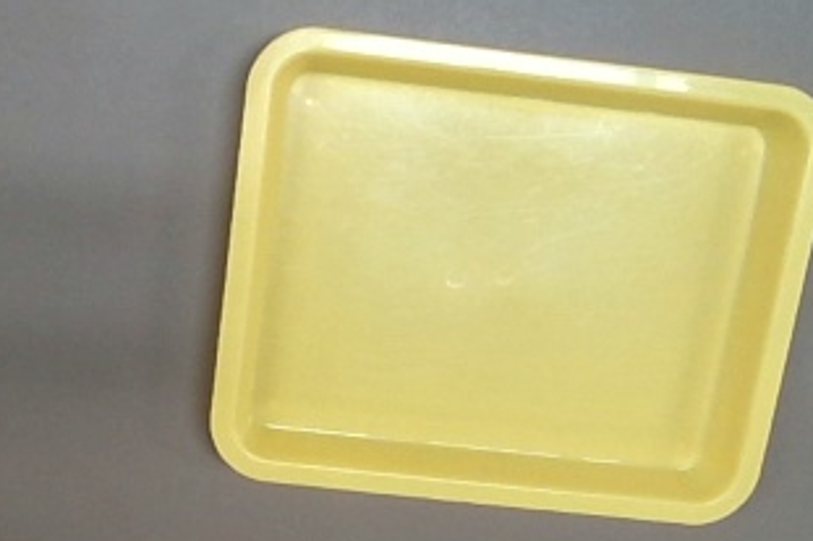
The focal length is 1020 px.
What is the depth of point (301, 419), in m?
0.623
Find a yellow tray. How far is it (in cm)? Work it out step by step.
Position in the image: (516, 270)
Endpoints: (231, 247), (794, 314)
Size in the image = √((794 − 231)² + (314 − 247)²) = 567 px
True size ≈ 33.1 cm
Depth = focal length × true size / size in the image = 1020 × 33.1 / 567 = 59.5 cm
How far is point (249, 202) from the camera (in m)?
0.576
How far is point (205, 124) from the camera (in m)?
0.586
